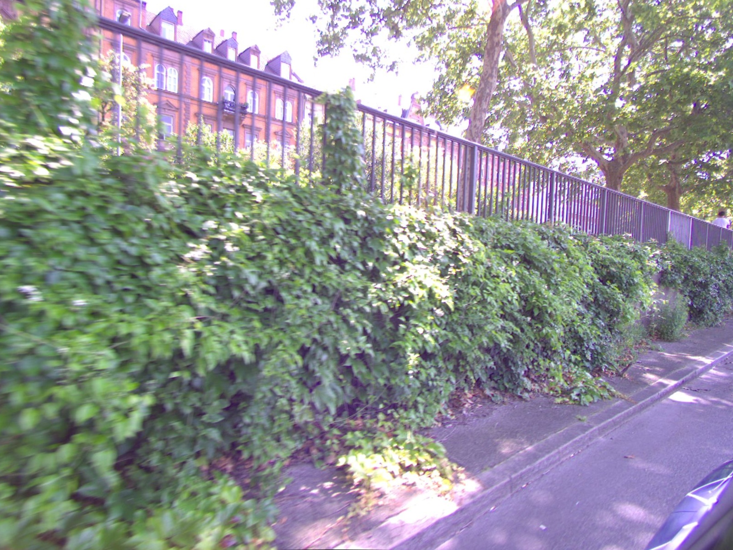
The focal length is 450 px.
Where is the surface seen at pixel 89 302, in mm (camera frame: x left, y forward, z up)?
(1083, 1712, -103)

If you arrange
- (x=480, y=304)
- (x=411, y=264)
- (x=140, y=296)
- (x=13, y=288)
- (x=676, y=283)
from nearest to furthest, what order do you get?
(x=13, y=288) < (x=140, y=296) < (x=411, y=264) < (x=480, y=304) < (x=676, y=283)

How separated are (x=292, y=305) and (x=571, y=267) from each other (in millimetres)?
3994

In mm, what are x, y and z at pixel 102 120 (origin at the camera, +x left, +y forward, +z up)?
(1532, 2534, 863)

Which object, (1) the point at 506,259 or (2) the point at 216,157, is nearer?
(2) the point at 216,157

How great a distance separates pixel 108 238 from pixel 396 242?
7.14ft

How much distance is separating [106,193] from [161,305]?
557mm

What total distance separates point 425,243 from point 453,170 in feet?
3.89

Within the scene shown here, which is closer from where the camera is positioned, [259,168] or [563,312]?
[259,168]

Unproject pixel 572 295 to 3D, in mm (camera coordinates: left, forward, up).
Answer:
(-2375, 5428, -224)

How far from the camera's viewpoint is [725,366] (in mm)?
7368

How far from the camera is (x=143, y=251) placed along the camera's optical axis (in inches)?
83.0

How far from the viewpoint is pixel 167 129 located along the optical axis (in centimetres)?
289

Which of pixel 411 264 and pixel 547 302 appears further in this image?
pixel 547 302

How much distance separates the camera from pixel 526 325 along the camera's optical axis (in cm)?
478

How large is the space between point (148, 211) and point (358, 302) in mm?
1444

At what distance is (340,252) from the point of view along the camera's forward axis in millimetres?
3226

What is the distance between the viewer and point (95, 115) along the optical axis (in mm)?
2521

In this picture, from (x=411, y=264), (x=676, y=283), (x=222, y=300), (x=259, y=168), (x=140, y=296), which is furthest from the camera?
(x=676, y=283)

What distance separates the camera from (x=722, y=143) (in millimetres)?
14422

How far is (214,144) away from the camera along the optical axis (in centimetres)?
284

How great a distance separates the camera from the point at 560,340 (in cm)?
579

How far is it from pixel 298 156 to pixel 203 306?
1.26 meters
